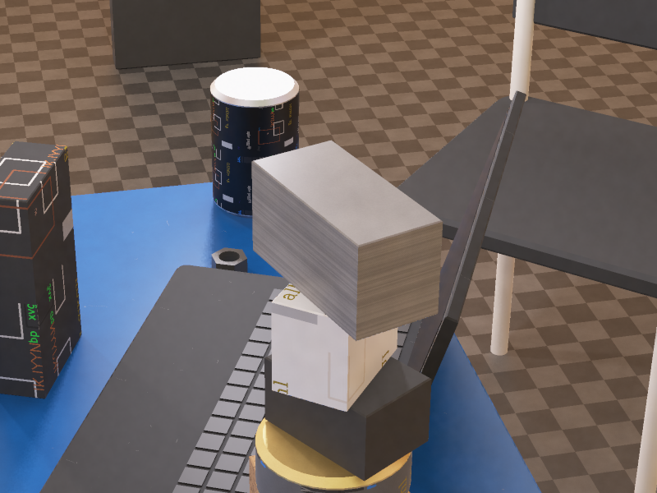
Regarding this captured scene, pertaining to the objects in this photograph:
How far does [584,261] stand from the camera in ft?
6.673

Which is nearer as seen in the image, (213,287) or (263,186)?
(263,186)

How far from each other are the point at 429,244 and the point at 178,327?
0.459 metres

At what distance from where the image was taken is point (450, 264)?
1078 mm

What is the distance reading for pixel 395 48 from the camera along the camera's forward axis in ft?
12.359

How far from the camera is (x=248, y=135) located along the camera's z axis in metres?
1.320

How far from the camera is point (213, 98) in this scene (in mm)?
1327

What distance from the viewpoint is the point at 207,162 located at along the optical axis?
3255 mm

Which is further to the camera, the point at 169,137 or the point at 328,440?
the point at 169,137

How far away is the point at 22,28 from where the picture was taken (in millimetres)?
3847

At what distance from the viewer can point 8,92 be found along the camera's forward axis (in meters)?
3.532

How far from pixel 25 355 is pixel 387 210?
42.9 cm

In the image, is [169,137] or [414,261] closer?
[414,261]

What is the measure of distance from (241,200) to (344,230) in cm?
60.2

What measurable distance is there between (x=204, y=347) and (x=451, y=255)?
0.194 m

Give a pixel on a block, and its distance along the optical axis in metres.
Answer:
[346, 238], 0.752 metres

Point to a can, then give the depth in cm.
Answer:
(249, 130), 131.8 cm

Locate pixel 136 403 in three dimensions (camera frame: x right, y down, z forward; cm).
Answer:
(-13.2, 10.8, 111.1)

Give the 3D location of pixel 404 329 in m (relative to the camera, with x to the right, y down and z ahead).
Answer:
(0.056, 0.061, 1.195)
